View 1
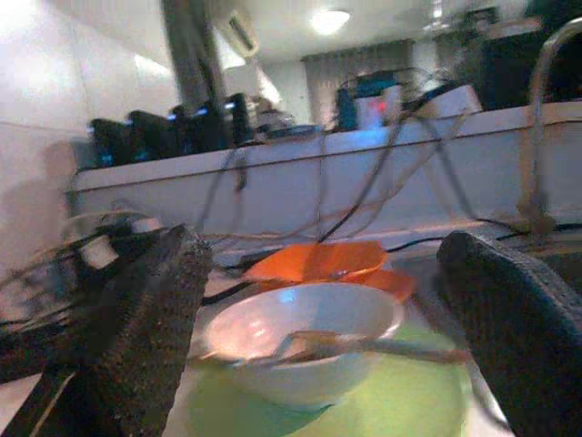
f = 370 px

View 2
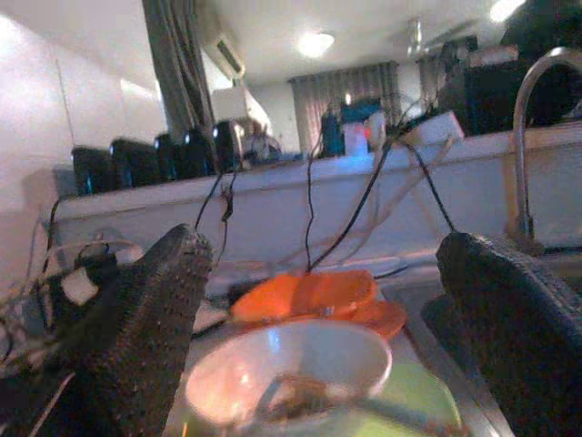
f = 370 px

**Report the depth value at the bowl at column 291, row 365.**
13.3 inches from the camera.

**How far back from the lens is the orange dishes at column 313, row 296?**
About 21.3 inches from the camera.

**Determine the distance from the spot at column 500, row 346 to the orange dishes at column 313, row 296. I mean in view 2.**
Somewhere around 18.8 inches.

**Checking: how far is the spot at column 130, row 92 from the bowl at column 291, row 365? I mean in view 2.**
approx 40.9 inches

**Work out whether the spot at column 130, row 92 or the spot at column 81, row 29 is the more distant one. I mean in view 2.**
The spot at column 130, row 92 is further away.

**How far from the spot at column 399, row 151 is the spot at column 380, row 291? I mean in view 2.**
I get 9.4 inches.

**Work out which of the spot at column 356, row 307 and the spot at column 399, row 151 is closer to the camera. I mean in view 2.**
The spot at column 356, row 307, it seems.

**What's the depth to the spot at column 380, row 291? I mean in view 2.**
Somewhere near 23.7 inches.

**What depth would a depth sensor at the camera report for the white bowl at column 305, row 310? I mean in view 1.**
The camera is 14.3 inches from the white bowl at column 305, row 310.

